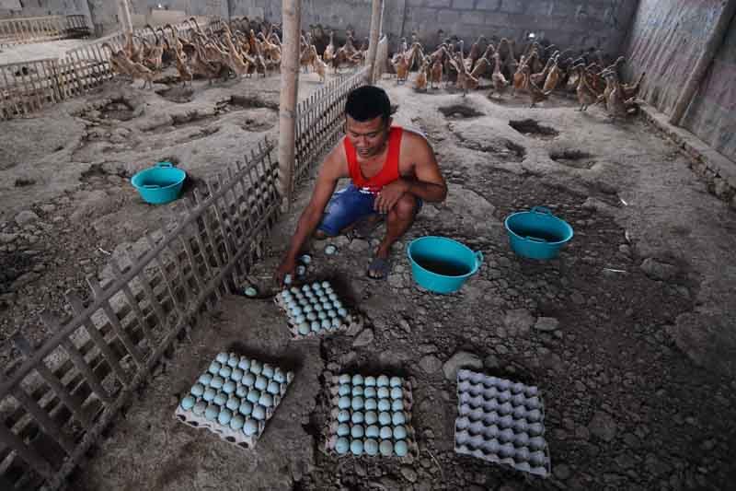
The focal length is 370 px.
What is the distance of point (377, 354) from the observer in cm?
271

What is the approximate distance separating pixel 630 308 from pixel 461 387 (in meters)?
1.81

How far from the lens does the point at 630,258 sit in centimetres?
373

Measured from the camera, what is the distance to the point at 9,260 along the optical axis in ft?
11.3

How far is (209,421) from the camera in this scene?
2.18m

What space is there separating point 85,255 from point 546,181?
5.40 m

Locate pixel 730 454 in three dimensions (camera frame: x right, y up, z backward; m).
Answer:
(2.10, -1.21, -2.17)

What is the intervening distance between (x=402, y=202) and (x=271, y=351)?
1.63 metres

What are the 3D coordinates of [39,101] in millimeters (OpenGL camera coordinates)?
(-6001, 2619, -6816)

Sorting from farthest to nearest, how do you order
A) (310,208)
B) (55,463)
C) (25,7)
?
(25,7) > (310,208) > (55,463)

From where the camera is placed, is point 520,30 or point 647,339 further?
point 520,30

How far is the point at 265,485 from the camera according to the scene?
1979mm

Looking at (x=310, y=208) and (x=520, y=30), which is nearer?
(x=310, y=208)

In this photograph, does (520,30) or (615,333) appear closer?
(615,333)

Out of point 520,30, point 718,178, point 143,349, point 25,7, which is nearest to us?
point 143,349

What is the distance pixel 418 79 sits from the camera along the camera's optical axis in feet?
28.5

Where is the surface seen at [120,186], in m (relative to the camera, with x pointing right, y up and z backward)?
(-3.08, 0.73, -4.65)

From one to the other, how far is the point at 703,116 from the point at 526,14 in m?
6.11

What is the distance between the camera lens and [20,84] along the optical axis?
21.3 feet

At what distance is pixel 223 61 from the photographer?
8570 mm

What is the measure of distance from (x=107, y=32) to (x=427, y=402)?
56.4 feet

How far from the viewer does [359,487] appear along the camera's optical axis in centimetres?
201

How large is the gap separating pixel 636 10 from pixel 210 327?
1236cm
